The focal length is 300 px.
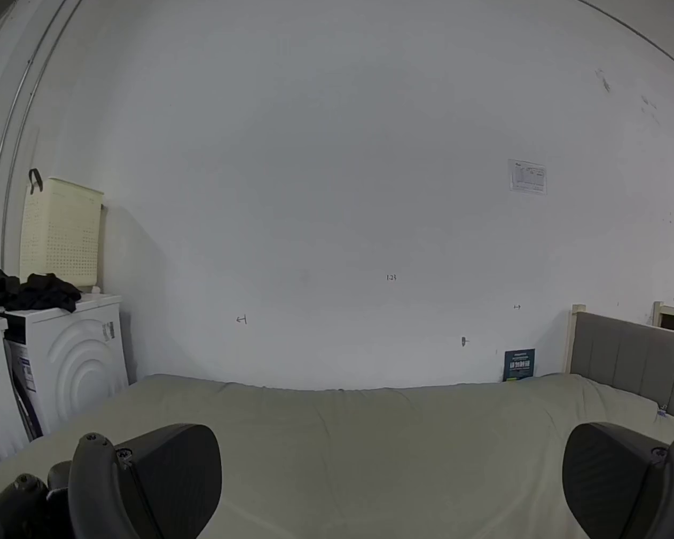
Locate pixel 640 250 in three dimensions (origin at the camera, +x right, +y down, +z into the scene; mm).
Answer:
(1803, -140, 1189)

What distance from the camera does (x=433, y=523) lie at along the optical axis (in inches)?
17.20

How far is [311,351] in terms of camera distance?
50.28 inches

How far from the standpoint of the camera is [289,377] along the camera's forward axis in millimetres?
1280

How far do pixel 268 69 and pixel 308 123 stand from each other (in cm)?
39.2

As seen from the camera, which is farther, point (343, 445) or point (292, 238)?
point (292, 238)

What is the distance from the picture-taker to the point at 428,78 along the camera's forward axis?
1.253m

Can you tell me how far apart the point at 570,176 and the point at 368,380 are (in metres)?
1.460

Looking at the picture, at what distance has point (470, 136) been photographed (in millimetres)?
1249

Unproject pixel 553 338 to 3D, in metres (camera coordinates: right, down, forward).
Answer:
(1.072, 0.351, 1.232)

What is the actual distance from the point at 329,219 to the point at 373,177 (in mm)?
262

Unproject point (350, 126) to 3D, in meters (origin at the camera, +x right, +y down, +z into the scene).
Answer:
(0.042, -0.638, 1.269)

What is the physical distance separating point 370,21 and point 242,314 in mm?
1591

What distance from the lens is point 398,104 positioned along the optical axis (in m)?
1.260

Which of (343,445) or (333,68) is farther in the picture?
(333,68)

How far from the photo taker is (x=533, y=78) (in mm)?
1220

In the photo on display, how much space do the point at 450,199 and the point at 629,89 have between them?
175.5 centimetres

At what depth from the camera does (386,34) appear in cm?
125.6

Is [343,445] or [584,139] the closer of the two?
[343,445]

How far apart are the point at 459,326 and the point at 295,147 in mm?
1080

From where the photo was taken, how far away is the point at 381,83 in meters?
1.261
